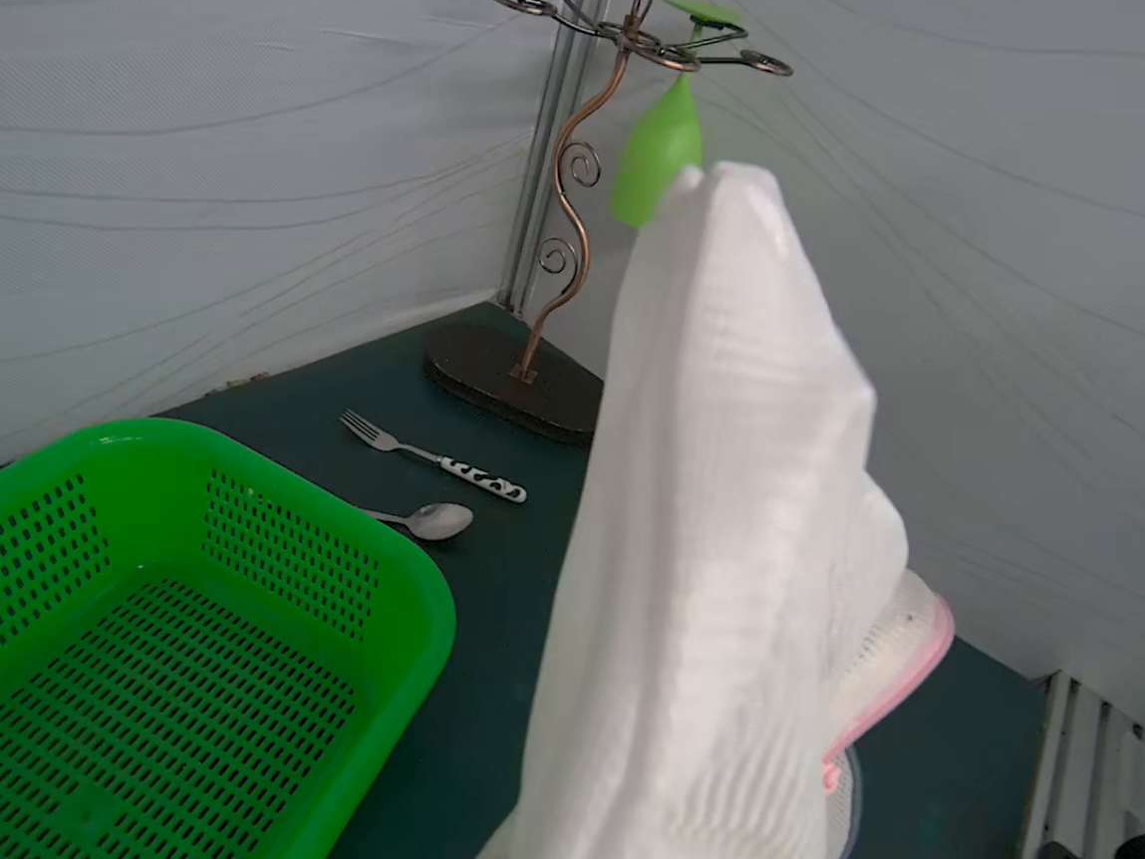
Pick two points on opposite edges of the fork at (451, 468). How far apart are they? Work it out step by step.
Real span ≈ 18.3 cm
Endpoints: (341, 419), (524, 501)
Span in the image = √((524 − 341)² + (501 − 419)²) = 201 px
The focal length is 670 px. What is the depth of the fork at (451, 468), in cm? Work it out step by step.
Distance = focal length × real span ÷ span in the image = 670 × 18.3 ÷ 201 = 61.0 cm
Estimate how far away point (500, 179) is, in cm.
77.7
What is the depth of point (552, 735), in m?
0.083
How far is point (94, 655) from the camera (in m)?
0.411
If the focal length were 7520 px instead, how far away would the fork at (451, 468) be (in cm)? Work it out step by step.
Distance = focal length × real span ÷ span in the image = 7520 × 18.3 ÷ 201 = 684.7 cm
